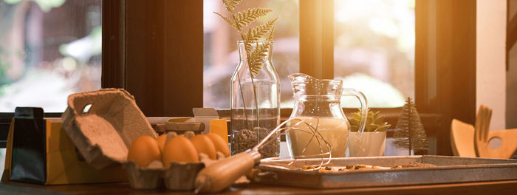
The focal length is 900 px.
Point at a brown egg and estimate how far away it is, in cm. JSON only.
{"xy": [179, 151], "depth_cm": 120.7}
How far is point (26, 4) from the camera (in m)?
2.123
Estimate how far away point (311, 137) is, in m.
1.602
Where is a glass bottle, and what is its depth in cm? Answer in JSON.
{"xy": [255, 100], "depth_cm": 163.9}
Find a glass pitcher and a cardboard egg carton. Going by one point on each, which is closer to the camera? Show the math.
Glass pitcher: at (321, 115), depth ≈ 161.3 cm
Cardboard egg carton: at (118, 136), depth ≈ 133.2 cm
Comparison: 133.2 < 161.3
Closer to the camera: cardboard egg carton
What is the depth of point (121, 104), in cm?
134.7
